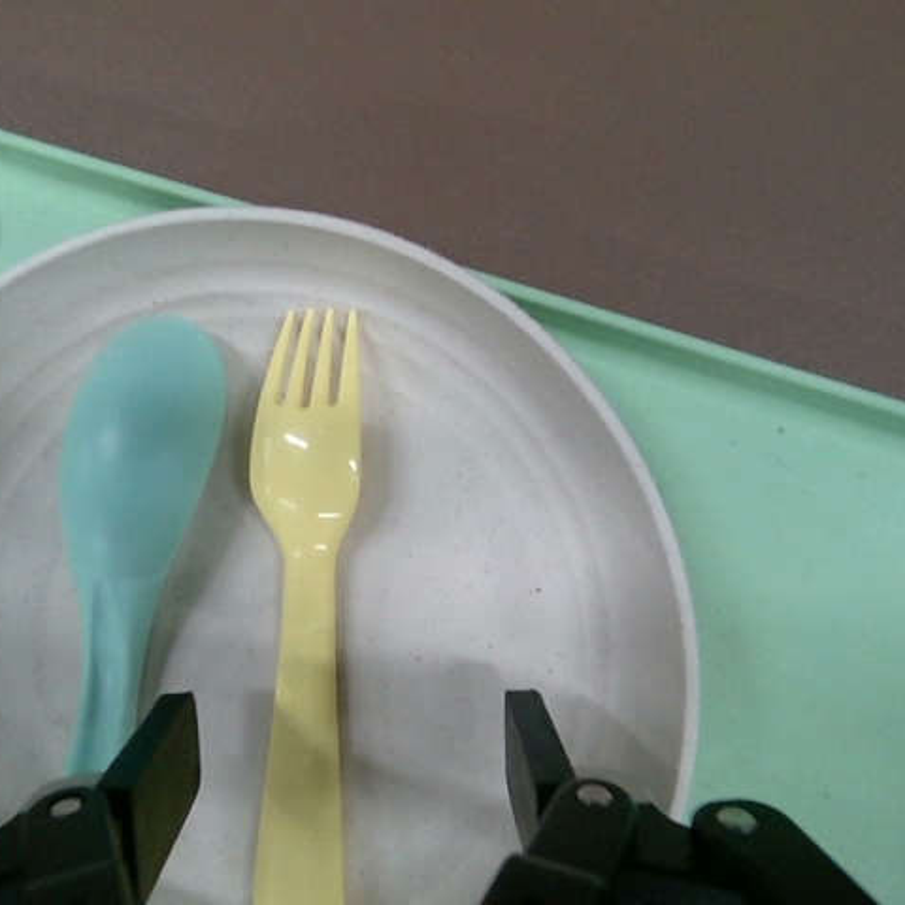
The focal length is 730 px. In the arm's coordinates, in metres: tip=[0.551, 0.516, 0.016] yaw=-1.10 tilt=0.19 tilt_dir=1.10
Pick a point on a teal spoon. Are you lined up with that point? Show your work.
Teal spoon: at (144, 425)
Spot straight below the gripper: (358, 706)
Offset right in the picture ≈ -0.041 m
Offset up in the picture ≈ 0.066 m
Picture right, in the arm's axes = (cos(yaw), sin(yaw)) = (cos(-1.10), sin(-1.10)) = (0.454, -0.891)
Picture up, in the arm's axes = (-sin(yaw), cos(yaw)) = (0.891, 0.454)
Move = offset right × picture right + offset up × picture up = -0.041 × (0.454, -0.891) + 0.066 × (0.891, 0.454) = (0.040, 0.066) m
New position = tip + move = (0.551, 0.516) + (0.040, 0.066) = (0.591, 0.582) m
Length of the move = √(0.040² + 0.066²) = 0.077 m
Lined up (within 0.02 m)? 0.077 ≥ 0.02, so no
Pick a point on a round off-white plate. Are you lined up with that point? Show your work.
Round off-white plate: at (513, 555)
Spot straight below the gripper: (358, 706)
Offset right in the picture ≈ 0.037 m
Offset up in the picture ≈ 0.036 m
Picture right, in the arm's axes = (cos(yaw), sin(yaw)) = (cos(-1.10), sin(-1.10)) = (0.454, -0.891)
Picture up, in the arm's axes = (-sin(yaw), cos(yaw)) = (0.891, 0.454)
Move = offset right × picture right + offset up × picture up = 0.037 × (0.454, -0.891) + 0.036 × (0.891, 0.454) = (0.049, -0.017) m
New position = tip + move = (0.551, 0.516) + (0.049, -0.017) = (0.600, 0.499) m
Length of the move = √(0.049² + (-0.017)²) = 0.052 m
Lined up (within 0.02 m)? 0.052 ≥ 0.02, so no
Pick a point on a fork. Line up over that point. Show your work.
Fork: at (308, 425)
Spot straight below the gripper: (358, 706)
Offset right in the picture ≈ -0.009 m
Offset up in the picture ≈ 0.066 m
Picture right, in the arm's axes = (cos(yaw), sin(yaw)) = (cos(-1.10), sin(-1.10)) = (0.454, -0.891)
Picture up, in the arm's axes = (-sin(yaw), cos(yaw)) = (0.891, 0.454)
Move = offset right × picture right + offset up × picture up = -0.009 × (0.454, -0.891) + 0.066 × (0.891, 0.454) = (0.055, 0.038) m
New position = tip + move = (0.551, 0.516) + (0.055, 0.038) = (0.606, 0.554) m
Length of the move = √(0.055² + 0.038²) = 0.067 m
Lined up before moving (within 0.02 m)? 0.067 ≥ 0.02, so no
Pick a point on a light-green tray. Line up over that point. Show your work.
Light-green tray: at (832, 508)
Spot straight below the gripper: (358, 706)
Offset right in the picture ≈ 0.111 m
Offset up in the picture ≈ 0.047 m
Picture right, in the arm's axes = (cos(yaw), sin(yaw)) = (cos(-1.10), sin(-1.10)) = (0.454, -0.891)
Picture up, in the arm's axes = (-sin(yaw), cos(yaw)) = (0.891, 0.454)
Move = offset right × picture right + offset up × picture up = 0.111 × (0.454, -0.891) + 0.047 × (0.891, 0.454) = (0.092, -0.078) m
New position = tip + move = (0.551, 0.516) + (0.092, -0.078) = (0.643, 0.438) m
Length of the move = √(0.092² + (-0.078)²) = 0.121 m
Lined up before moving (within 0.02 m)? 0.121 ≥ 0.02, so no
